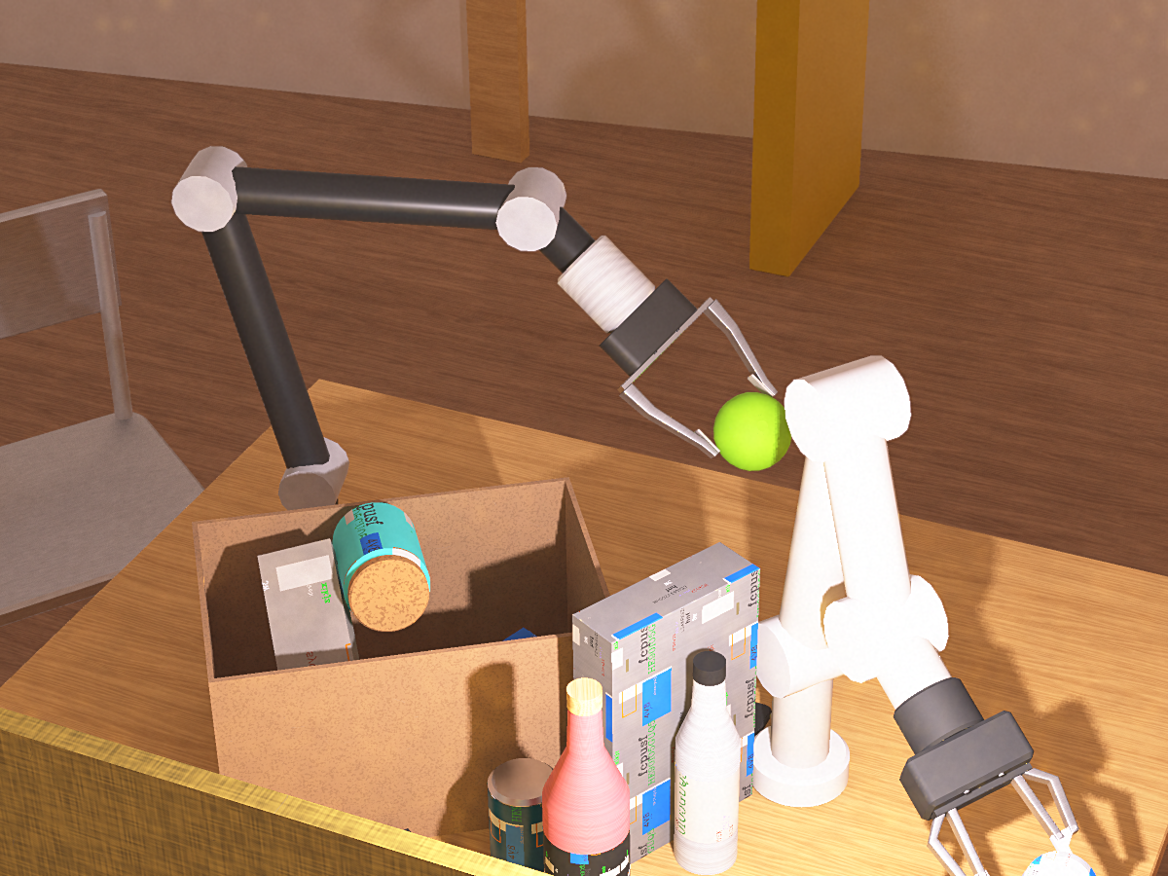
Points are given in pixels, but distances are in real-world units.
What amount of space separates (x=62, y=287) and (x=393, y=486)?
1.04m

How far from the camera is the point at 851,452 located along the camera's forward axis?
2069 millimetres

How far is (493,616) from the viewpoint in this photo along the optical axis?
249.8 centimetres

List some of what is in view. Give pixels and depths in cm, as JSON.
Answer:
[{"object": "bottle", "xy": [707, 774], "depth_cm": 218.8}]

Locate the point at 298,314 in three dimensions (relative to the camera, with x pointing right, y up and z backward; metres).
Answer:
(-0.596, 0.257, -5.000)

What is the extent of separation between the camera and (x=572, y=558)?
243.2cm

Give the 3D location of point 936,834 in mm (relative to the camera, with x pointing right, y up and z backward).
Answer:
(301, -338, -2042)

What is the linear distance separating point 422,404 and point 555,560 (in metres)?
0.55

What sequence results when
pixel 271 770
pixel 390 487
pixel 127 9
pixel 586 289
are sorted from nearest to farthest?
pixel 271 770 → pixel 586 289 → pixel 390 487 → pixel 127 9

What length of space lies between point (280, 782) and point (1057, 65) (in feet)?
11.93

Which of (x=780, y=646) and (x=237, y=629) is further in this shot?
(x=237, y=629)

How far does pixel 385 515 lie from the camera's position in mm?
2349

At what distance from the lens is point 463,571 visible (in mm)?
2460

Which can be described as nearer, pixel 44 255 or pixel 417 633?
pixel 417 633

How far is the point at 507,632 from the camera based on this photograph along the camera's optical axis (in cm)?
251.3

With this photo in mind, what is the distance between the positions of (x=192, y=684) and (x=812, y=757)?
65.9 cm

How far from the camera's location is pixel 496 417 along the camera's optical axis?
183.21 inches

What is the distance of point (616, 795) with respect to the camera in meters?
2.05
